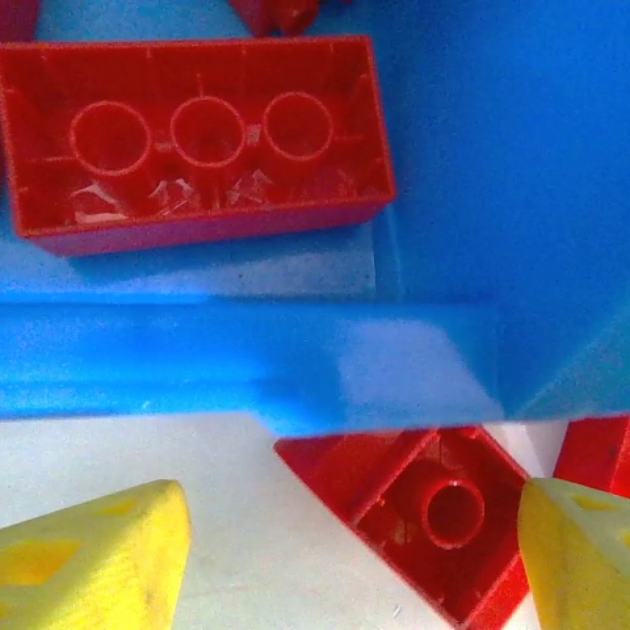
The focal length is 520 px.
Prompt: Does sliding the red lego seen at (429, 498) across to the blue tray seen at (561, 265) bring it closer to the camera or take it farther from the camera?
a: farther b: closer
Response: b: closer

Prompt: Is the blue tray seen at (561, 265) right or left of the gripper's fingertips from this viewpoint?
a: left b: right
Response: b: right

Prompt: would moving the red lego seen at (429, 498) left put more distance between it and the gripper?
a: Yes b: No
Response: b: No

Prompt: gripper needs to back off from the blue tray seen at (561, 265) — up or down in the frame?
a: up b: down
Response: b: down

